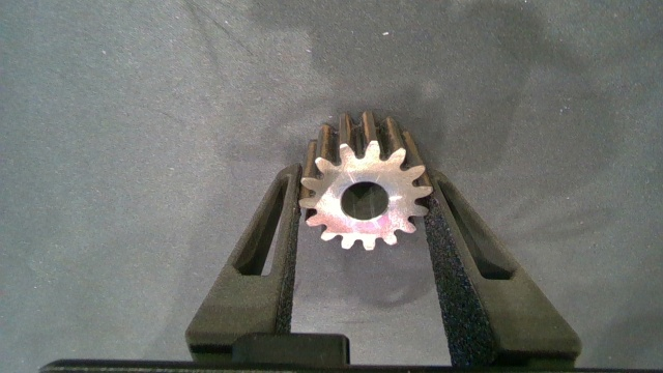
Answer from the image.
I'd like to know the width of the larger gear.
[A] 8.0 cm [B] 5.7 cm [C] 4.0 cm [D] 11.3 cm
C

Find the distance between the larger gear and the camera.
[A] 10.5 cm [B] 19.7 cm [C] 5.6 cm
A

